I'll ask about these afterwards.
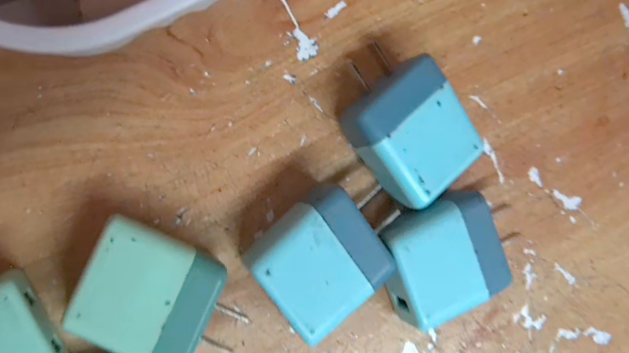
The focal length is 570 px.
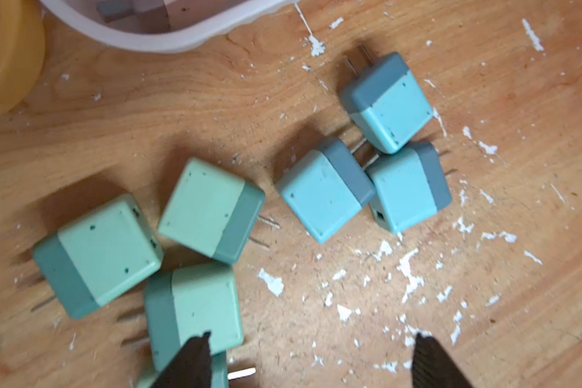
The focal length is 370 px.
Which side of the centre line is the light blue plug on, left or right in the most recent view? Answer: right
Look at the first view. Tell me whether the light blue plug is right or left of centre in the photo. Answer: right
